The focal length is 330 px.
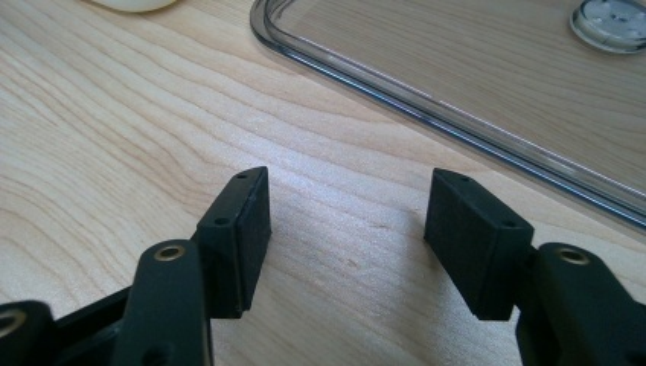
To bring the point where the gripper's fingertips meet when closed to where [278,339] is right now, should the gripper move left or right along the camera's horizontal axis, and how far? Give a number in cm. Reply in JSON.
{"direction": "left", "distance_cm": 2.1}

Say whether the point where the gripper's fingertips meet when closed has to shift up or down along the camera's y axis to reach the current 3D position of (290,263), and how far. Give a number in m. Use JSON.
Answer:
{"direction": "down", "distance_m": 0.018}

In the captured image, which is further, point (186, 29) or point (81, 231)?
point (186, 29)

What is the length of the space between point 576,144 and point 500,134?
0.03 metres

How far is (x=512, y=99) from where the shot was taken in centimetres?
13.5

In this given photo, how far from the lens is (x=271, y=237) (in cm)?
10.6

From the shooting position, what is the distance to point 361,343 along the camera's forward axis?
9.1 cm

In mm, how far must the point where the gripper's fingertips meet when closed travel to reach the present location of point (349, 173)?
11

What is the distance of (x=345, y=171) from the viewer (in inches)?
4.66

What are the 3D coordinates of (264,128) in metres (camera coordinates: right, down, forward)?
(-0.022, -0.021, 0.128)

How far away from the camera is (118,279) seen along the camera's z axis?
0.10 meters

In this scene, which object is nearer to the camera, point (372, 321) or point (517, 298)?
point (517, 298)

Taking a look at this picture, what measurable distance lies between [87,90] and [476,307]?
0.16m

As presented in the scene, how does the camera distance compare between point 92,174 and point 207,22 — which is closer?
point 92,174

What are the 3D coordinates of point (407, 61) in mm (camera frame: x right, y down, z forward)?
(37, -53, 146)

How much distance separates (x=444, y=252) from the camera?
0.09m

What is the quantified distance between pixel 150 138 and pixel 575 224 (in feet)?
0.50

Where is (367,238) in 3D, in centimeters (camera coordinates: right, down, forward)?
(1.5, 1.8, 10.6)

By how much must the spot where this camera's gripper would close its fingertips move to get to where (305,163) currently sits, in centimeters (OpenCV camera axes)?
(-1.5, -1.3, 0.8)

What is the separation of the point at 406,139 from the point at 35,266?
129 mm

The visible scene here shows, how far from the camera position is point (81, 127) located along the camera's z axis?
0.420 feet

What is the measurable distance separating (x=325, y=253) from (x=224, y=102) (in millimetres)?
74

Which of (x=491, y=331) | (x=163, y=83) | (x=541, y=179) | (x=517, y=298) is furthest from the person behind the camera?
(x=163, y=83)

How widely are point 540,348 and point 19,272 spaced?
0.456 ft

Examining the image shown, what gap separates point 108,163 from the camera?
0.12 m

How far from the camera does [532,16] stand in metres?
0.16

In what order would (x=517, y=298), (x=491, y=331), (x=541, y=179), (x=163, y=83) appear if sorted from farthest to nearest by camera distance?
(x=163, y=83) → (x=541, y=179) → (x=491, y=331) → (x=517, y=298)
